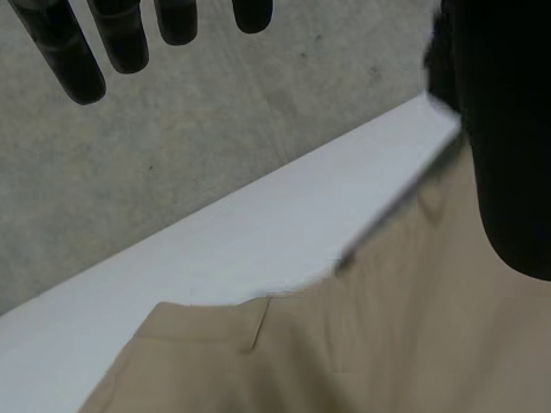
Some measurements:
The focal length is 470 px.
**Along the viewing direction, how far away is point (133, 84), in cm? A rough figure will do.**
71 centimeters from the camera.

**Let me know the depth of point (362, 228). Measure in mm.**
482 millimeters or so.

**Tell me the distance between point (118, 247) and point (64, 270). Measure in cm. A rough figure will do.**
roughly 9 centimeters

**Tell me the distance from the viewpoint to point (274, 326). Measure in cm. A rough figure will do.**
It's 38 centimeters away.

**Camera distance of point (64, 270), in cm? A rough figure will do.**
Looks like 74 centimeters.

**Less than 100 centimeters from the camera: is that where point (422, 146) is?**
yes

